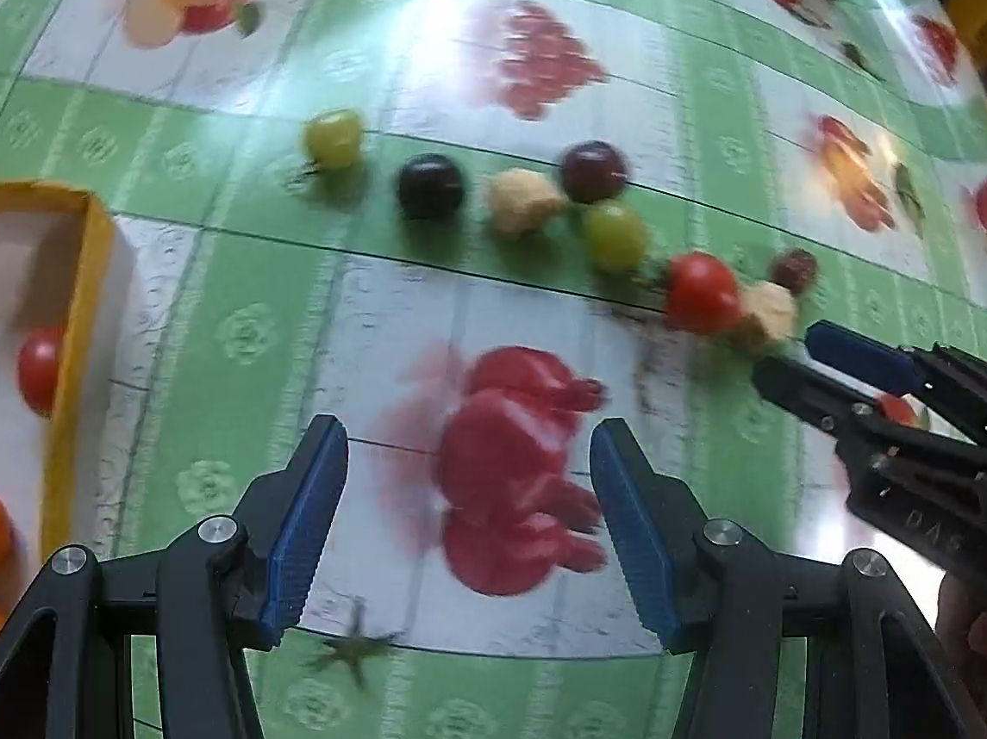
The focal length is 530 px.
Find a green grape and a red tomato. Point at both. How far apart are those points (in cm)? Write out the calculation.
Green grape: at (614, 232), depth ≈ 19.4 cm
Red tomato: at (40, 357), depth ≈ 13.7 cm
Gap in the image plane ≈ 20.5 cm
Depth gap = 19.4 - 13.7 = 5.7 cm
Total distance = sqrt(gap in the image plane^2 + depth gap^2) = sqrt(20.5^2 + 5.7^2) = 21.3 cm
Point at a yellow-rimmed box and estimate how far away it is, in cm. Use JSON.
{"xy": [10, 279], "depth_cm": 16.5}
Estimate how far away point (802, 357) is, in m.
0.212
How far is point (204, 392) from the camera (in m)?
0.171
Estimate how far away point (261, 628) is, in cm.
6.2
